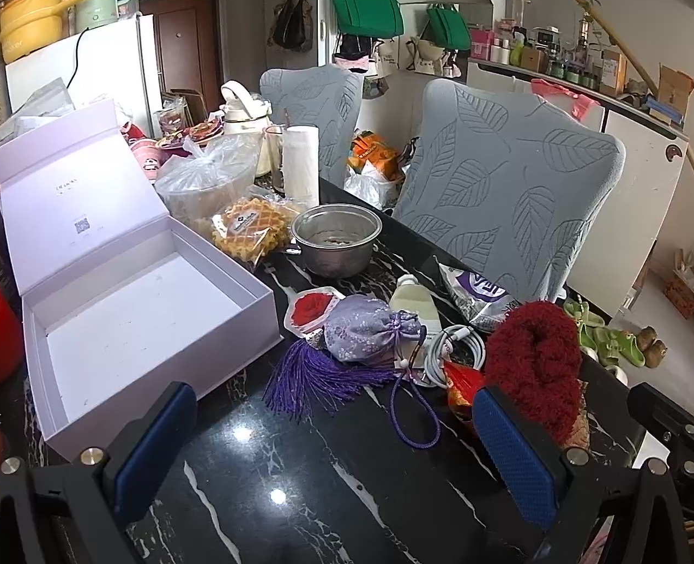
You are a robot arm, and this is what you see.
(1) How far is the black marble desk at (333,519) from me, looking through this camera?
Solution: roughly 17.8 cm
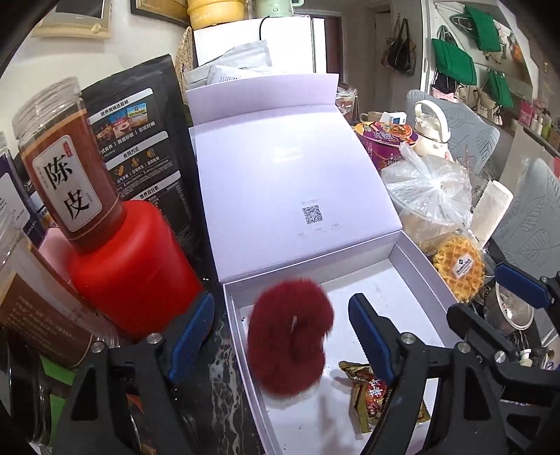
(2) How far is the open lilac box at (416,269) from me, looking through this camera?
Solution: roughly 22.1 cm
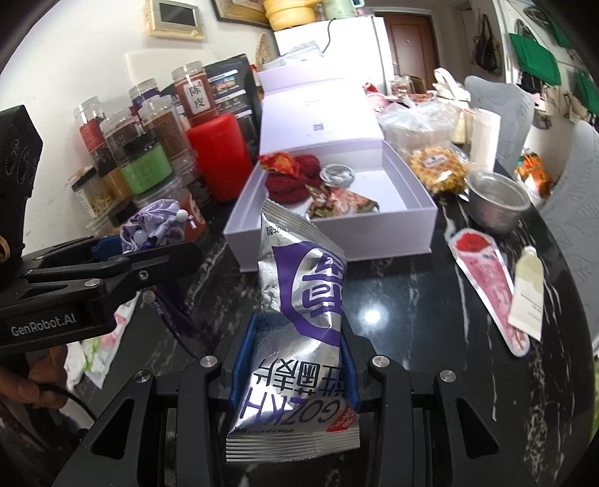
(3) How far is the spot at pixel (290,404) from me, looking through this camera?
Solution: roughly 6.8 cm
